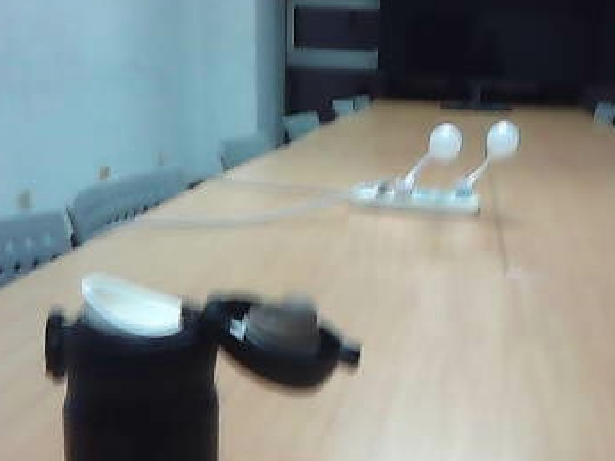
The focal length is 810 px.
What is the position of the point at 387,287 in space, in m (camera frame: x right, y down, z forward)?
(0.115, 0.082, 1.158)

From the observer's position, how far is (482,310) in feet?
3.470

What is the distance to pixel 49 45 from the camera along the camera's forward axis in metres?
4.128

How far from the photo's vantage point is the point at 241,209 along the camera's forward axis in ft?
5.618

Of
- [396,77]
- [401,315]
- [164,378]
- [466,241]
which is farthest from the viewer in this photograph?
[396,77]

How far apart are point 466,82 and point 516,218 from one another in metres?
4.930

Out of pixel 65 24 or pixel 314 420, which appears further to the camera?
pixel 65 24

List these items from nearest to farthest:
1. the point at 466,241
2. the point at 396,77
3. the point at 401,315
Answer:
1. the point at 401,315
2. the point at 466,241
3. the point at 396,77

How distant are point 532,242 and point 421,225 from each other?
23.8 centimetres

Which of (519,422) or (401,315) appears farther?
(401,315)

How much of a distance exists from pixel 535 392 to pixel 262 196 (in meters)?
1.150

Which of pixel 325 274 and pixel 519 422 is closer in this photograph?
pixel 519 422

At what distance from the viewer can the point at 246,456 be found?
0.656m

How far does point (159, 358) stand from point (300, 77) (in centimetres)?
676.8

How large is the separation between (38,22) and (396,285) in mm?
3339

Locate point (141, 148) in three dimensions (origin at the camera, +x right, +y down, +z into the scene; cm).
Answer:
(-102.7, -50.6, 526.1)

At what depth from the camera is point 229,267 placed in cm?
125.5

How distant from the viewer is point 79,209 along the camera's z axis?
1.481 m

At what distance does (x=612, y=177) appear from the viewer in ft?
7.831

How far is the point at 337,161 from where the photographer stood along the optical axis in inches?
100.82

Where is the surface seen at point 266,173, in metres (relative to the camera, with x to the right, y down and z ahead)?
(-0.110, -0.154, 2.243)

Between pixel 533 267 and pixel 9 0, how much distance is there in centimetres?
317.6

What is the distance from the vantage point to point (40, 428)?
707 millimetres
